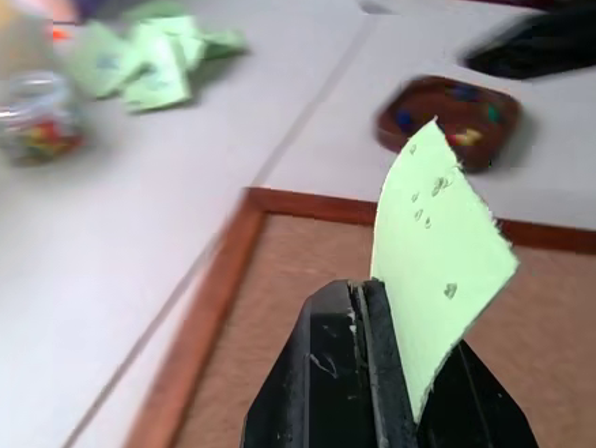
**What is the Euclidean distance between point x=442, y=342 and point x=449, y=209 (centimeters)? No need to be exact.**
approx 2 centimeters

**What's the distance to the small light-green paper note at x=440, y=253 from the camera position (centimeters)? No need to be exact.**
7 centimeters from the camera.

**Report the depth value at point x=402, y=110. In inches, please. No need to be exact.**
Roughly 15 inches.

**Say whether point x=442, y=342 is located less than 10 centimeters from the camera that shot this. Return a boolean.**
true

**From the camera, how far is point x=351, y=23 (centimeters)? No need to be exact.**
Depth: 53 centimeters.

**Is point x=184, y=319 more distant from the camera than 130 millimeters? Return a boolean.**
true

